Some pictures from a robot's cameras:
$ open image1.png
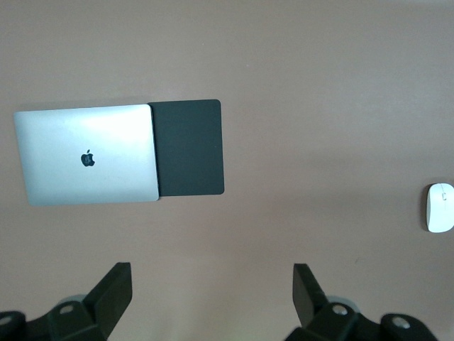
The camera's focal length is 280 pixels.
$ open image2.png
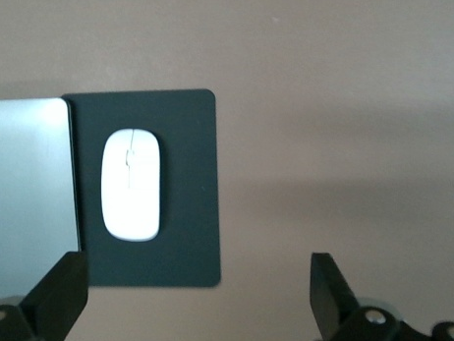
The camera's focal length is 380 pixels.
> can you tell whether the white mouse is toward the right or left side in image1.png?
right
